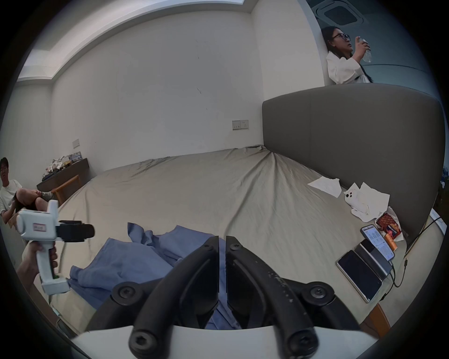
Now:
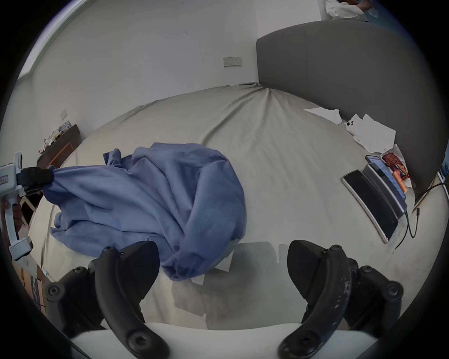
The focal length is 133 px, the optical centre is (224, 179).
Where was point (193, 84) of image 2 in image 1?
[204, 145]
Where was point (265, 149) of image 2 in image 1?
[277, 244]
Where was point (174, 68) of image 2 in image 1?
[186, 127]
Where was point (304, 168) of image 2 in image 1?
[307, 259]
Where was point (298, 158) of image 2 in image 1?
[303, 251]
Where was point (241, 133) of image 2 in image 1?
[256, 224]
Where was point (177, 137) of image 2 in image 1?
[198, 222]
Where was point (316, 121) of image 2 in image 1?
[319, 200]
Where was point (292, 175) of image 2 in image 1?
[297, 268]
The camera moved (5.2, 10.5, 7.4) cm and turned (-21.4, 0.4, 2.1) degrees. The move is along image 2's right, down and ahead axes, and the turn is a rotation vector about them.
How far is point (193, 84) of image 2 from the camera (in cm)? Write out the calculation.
Match in image 1: (204, 145)
Lens distortion: too large to triangulate
Depth by eye: about 105.1 cm
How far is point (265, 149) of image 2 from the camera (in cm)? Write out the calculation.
Match in image 1: (277, 244)
Lens distortion: too large to triangulate
Depth by eye: about 26.9 cm
